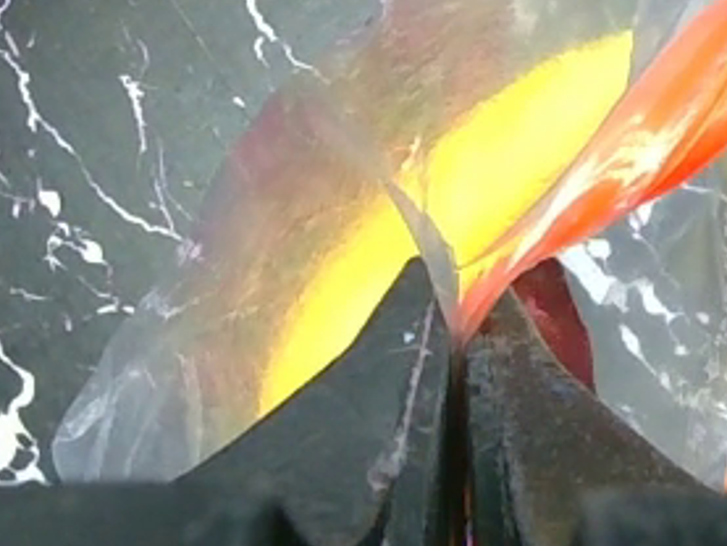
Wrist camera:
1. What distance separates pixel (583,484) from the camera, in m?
Roughly 0.079 m.
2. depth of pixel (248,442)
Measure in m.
Roughly 0.091 m.
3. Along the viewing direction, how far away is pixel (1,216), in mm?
Roughly 383 mm.
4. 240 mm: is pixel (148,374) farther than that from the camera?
Yes.
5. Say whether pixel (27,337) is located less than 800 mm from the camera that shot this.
Yes.
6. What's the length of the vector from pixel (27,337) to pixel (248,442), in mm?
Roughly 305 mm.
